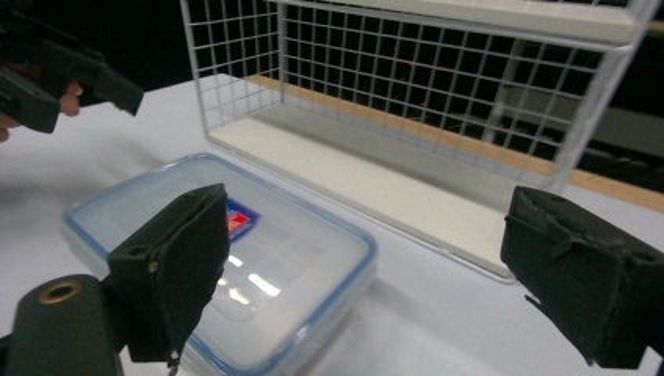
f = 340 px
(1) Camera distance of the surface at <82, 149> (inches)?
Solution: 16.9 inches
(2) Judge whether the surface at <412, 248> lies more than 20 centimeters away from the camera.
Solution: yes
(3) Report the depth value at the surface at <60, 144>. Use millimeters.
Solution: 434 millimeters
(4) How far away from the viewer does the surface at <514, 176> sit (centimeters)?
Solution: 41.6 centimeters
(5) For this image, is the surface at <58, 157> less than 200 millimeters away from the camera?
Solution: no
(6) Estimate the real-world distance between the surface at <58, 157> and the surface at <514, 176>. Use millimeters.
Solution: 555 millimeters
